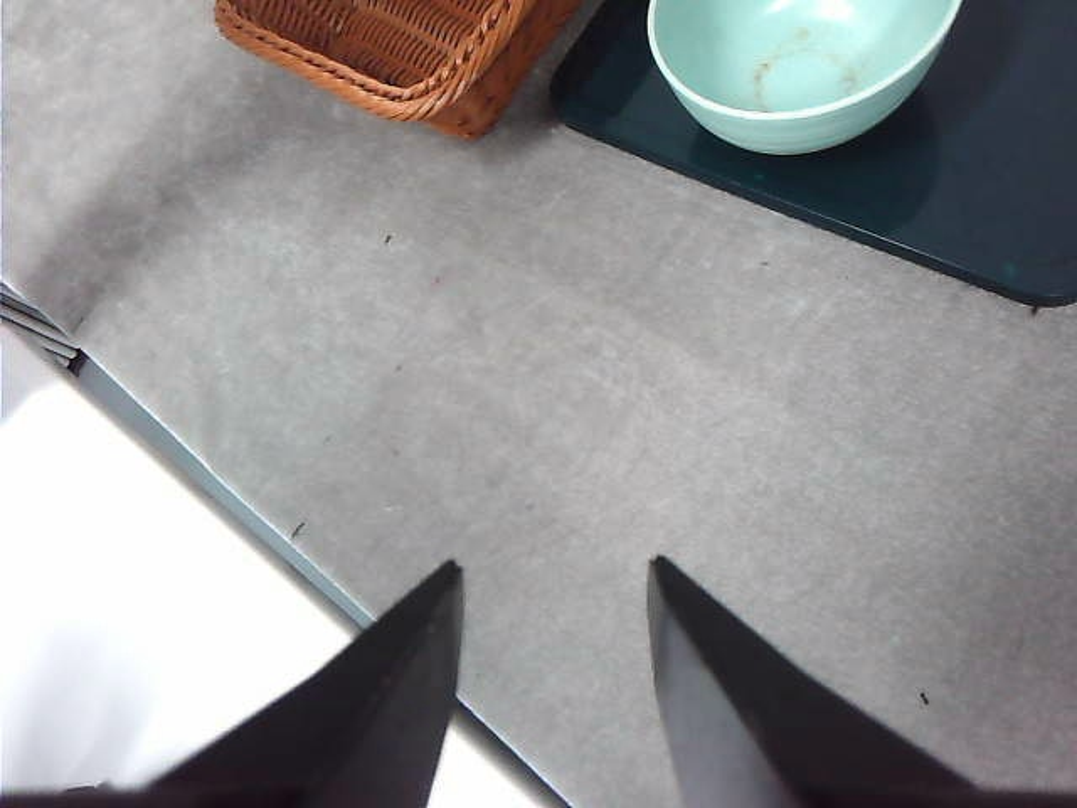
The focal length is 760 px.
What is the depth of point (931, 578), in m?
0.27
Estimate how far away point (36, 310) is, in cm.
48.3
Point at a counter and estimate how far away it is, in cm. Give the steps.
Position in the image: (556, 421)
Edges: (543, 63), (543, 773)
Span in the image = 773 - 63 = 710 px
Actual span ≈ 34.5 cm
Depth = focal length × actual span / span in the image = 760 × 34.5 / 710 = 36.9 cm
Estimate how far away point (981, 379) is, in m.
0.29
